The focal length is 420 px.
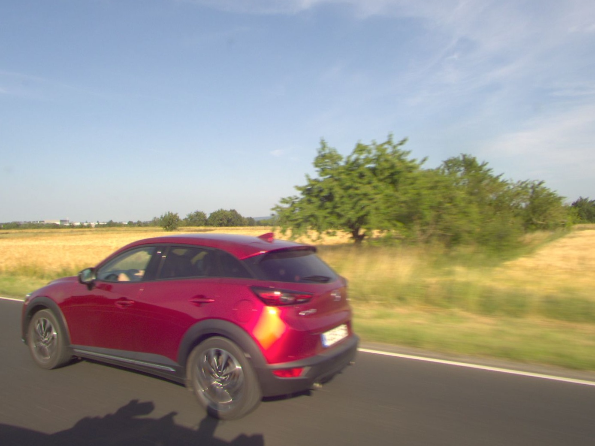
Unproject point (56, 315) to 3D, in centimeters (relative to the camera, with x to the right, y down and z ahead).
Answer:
(-266, 98, 445)

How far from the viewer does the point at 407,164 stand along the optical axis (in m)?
18.2

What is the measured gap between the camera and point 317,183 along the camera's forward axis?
1982 cm

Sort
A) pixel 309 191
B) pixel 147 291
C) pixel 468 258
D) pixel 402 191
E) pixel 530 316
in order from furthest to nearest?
pixel 309 191
pixel 402 191
pixel 468 258
pixel 530 316
pixel 147 291

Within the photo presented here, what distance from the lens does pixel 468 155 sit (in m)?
35.5

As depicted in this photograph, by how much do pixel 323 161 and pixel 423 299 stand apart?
10918 mm

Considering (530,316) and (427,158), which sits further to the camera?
(427,158)

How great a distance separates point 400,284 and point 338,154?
38.4 ft

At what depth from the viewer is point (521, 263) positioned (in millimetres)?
14798

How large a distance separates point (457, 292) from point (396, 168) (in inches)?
377

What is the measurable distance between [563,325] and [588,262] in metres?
8.48

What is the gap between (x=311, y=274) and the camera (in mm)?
3286

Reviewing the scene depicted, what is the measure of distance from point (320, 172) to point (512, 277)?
387 inches

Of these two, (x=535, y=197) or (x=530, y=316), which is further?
(x=535, y=197)

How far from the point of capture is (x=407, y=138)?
1814 centimetres

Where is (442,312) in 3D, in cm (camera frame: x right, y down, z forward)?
(285, 171, 852)

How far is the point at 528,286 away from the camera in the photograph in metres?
9.67

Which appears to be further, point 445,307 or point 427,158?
point 427,158

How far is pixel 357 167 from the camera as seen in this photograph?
1974 cm

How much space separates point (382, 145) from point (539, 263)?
741 centimetres

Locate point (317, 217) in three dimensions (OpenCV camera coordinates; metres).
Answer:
(0.92, -0.24, 19.72)

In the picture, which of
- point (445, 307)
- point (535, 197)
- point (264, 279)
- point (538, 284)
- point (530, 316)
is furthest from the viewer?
point (535, 197)

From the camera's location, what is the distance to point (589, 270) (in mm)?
13652
